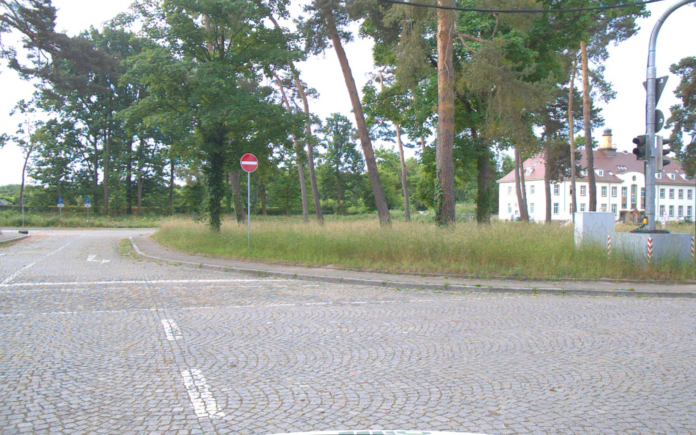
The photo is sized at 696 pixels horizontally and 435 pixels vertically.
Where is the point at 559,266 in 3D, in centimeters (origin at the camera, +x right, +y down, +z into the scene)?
(511, 125, 1454)

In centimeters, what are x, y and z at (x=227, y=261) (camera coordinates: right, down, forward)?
(-401, 144, 1863)

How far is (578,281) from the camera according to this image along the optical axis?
13.8m

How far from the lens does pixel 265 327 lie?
7997mm

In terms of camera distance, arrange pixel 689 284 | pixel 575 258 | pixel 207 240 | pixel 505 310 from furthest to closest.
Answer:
pixel 207 240
pixel 575 258
pixel 689 284
pixel 505 310

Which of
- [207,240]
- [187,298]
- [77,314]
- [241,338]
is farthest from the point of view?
[207,240]

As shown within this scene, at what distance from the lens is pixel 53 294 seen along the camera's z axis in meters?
11.0

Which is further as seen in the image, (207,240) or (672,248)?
(207,240)

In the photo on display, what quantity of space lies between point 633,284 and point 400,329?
8.03 m

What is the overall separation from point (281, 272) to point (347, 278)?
2093 mm

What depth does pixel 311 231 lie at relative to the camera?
19283 mm

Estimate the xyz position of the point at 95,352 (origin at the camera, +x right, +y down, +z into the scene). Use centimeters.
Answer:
(-283, 145, 643)

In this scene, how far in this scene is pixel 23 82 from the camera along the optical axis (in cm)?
3624

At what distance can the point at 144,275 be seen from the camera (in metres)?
14.8

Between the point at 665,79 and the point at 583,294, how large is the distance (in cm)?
626

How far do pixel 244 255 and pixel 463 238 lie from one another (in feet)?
23.7

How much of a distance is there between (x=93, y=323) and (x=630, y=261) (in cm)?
1199

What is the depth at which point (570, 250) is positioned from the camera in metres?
15.1

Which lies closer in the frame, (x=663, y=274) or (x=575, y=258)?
(x=663, y=274)

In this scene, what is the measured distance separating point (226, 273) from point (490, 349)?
10745 mm

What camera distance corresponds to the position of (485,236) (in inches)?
602

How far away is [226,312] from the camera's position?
30.4 ft
